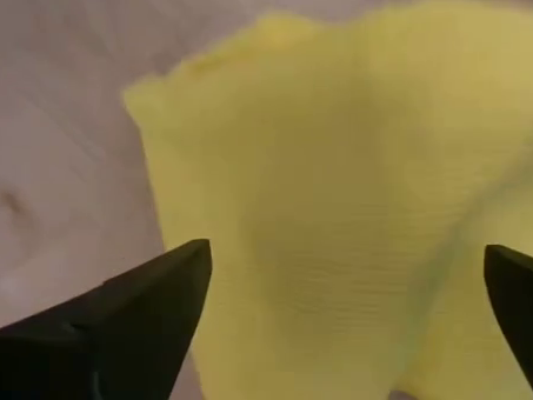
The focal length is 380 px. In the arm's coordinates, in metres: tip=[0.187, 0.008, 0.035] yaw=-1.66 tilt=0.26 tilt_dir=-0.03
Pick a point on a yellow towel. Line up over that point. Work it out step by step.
Yellow towel: pixel (334, 212)
Going straight down, the gripper lands at: (343, 226)
Error right in the picture ≈ -0.003 m
Error up in the picture ≈ 0.005 m
Picture right, in the arm's axes = (cos(yaw), sin(yaw)) = (cos(-1.66), sin(-1.66)) = (-0.089, -0.996)
Picture up, in the arm's axes = (-sin(yaw), cos(yaw)) = (0.996, -0.089)
Move = error right * picture right + error up * picture up = -0.003 * (-0.089, -0.996) + 0.005 * (0.996, -0.089) = (0.005, 0.003) m
Target = tip + move = (0.187, 0.008) + (0.005, 0.003) = (0.192, 0.011) m
Length of the move = sqrt(0.005^2 + 0.003^2) = 0.006 m
Lined up already (within 0.02 m)? 0.006 < 0.02, so yes
